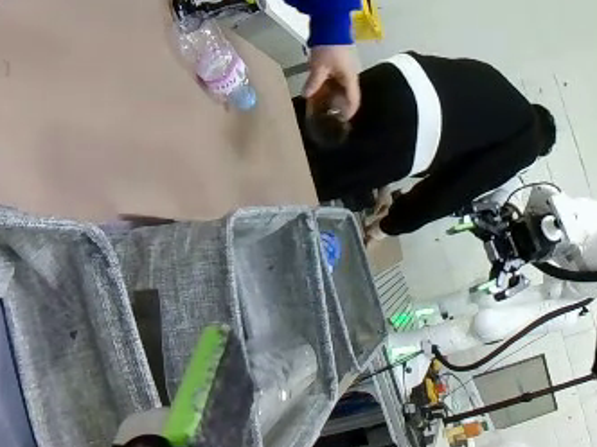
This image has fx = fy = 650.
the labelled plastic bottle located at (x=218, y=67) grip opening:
61 millimetres
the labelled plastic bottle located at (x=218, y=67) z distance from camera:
779 millimetres
